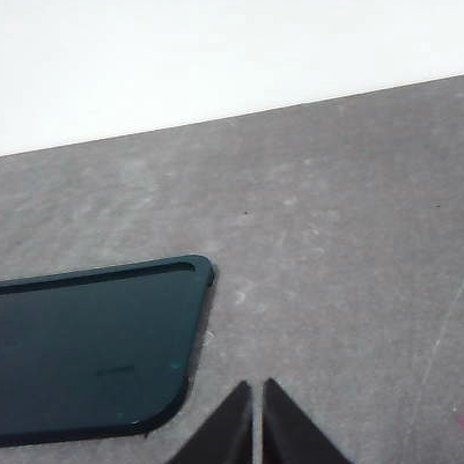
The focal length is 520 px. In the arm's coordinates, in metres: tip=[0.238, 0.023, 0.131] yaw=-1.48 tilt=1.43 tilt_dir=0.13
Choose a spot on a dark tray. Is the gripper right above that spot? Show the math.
Dark tray: pixel (50, 356)
Spot straight below the gripper: below the image
Error right in the image ≈ -0.162 m
Error up in the image ≈ 0.174 m
Image right, in the arm's axes = (cos(yaw), sin(yaw)) = (cos(-1.48), sin(-1.48)) = (0.091, -0.996)
Image up, in the arm's axes = (-sin(yaw), cos(yaw)) = (0.996, 0.091)
Move = error right × image right + error up × image up = -0.162 × (0.091, -0.996) + 0.174 × (0.996, 0.091) = (0.159, 0.177) m
Goal = tip + move = (0.238, 0.023) + (0.159, 0.177) = (0.397, 0.200) m
Length of the move = √(0.159² + 0.177²) = 0.238 m
Lined up (within 0.02 m)? 0.238 ≥ 0.02, so no
